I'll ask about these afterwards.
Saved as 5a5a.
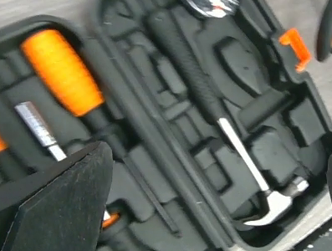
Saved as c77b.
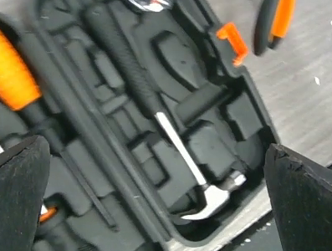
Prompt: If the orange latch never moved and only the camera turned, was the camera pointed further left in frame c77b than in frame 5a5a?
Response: no

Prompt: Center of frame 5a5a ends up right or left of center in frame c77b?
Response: left

